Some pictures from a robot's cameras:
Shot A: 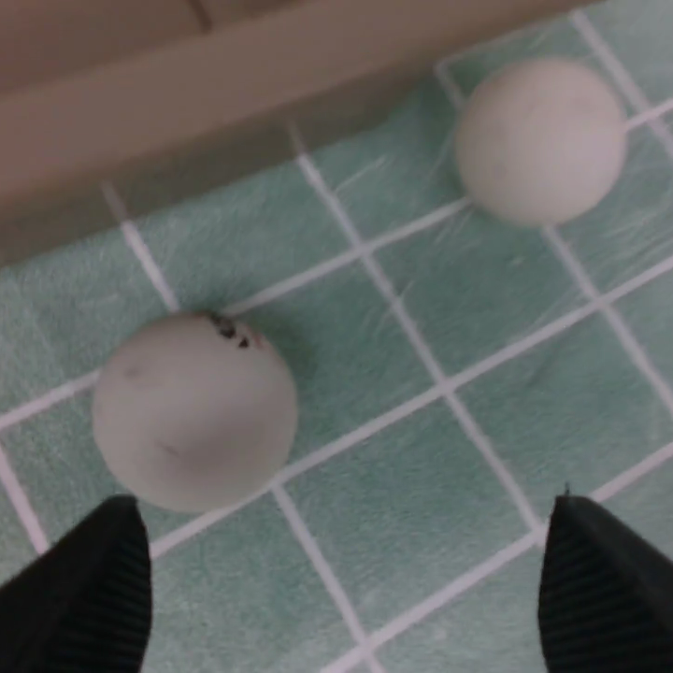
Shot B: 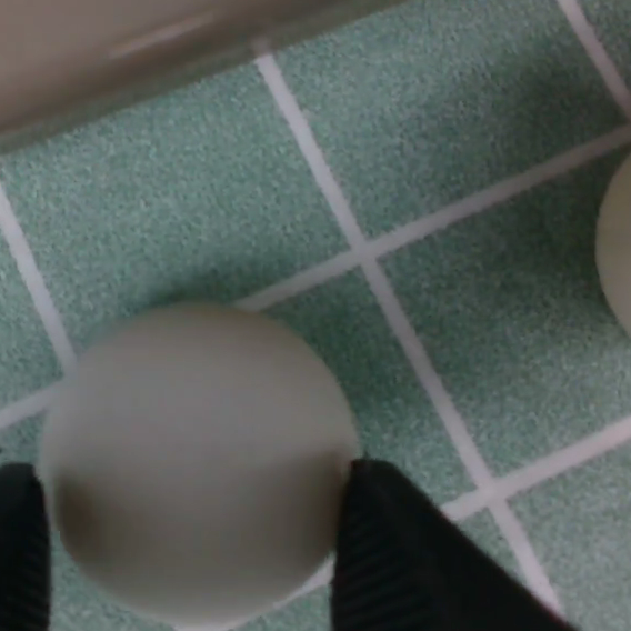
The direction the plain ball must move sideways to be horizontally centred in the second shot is right.
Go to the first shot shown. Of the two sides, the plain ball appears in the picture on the right.
